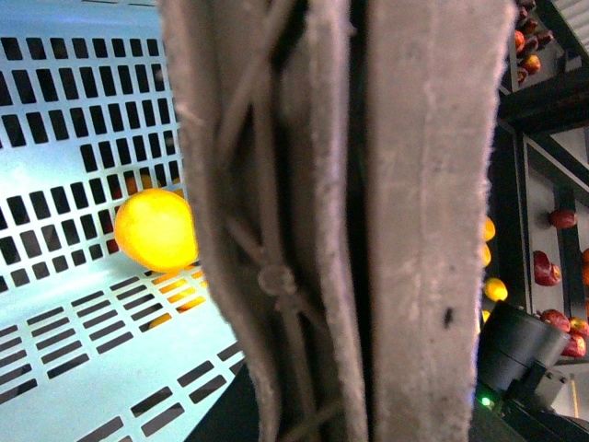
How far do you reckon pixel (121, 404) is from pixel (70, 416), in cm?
2.7

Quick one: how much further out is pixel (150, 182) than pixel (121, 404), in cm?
10.4

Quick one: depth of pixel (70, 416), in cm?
20.6

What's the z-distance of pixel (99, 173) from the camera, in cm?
29.1

